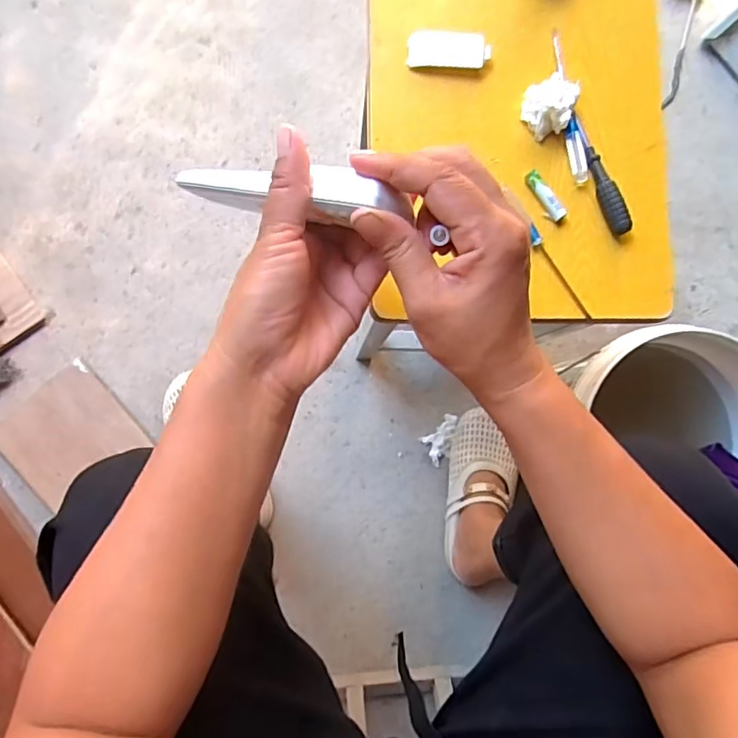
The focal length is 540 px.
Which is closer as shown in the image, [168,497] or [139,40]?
[168,497]

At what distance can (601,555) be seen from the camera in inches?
12.08

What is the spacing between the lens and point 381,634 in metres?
0.79

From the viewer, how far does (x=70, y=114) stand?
32.77 inches

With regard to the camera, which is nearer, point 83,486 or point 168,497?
point 168,497

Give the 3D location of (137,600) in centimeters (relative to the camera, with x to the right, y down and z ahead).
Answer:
(-11.3, 11.3, 26.3)

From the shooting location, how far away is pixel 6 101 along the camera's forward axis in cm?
83.1

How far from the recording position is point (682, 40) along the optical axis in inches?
35.50

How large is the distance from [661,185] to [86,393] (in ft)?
2.52

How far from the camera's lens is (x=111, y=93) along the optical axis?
84.2 cm

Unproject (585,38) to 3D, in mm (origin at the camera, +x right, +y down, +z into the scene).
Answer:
(171, -262, 427)

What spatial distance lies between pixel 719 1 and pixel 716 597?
102.1 centimetres

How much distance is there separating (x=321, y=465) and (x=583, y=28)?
0.62 metres

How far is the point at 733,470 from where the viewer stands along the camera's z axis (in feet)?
2.10

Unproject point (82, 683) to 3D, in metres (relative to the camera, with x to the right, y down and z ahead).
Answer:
(-0.138, 0.152, 0.260)

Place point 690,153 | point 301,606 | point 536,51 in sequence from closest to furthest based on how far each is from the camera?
point 536,51 < point 301,606 < point 690,153

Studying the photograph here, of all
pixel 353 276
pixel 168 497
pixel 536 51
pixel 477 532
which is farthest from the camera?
pixel 477 532

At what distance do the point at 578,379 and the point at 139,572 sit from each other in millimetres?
501

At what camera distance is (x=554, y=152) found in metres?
0.42

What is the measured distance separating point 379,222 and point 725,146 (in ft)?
2.92

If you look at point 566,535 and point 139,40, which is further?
point 139,40

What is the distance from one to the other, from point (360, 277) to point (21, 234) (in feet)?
2.41

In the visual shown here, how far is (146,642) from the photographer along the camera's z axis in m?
0.26
